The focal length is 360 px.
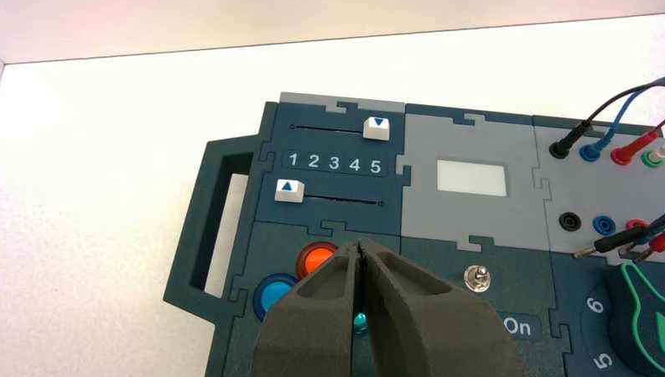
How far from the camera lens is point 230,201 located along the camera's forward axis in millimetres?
349

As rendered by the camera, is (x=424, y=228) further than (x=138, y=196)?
No

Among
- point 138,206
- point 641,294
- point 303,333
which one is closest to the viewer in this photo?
point 303,333

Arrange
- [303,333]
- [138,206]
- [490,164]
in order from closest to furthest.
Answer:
[303,333] < [490,164] < [138,206]

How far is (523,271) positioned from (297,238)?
0.491 ft

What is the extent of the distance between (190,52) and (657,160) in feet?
1.543

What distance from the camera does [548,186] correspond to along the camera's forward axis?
259mm

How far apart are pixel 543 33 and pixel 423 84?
0.578 ft

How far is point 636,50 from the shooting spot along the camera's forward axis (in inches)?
16.98

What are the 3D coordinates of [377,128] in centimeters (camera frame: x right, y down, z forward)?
(3.4, -4.4, 27.1)

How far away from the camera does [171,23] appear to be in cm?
41.4

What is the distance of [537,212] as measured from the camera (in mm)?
251

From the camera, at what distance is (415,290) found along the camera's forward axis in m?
0.093

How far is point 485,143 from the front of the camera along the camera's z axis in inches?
10.81

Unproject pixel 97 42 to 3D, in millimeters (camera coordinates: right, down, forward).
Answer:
(-274, -171, 423)

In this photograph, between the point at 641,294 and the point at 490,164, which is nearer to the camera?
the point at 641,294

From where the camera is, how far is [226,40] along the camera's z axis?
43.5 centimetres

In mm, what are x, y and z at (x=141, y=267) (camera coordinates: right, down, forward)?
(-173, 71, 326)

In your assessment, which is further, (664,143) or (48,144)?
(48,144)

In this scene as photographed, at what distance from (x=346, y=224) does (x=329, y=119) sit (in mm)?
87

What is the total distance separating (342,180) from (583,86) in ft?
1.089

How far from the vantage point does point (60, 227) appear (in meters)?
0.345

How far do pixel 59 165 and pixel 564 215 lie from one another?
463 millimetres
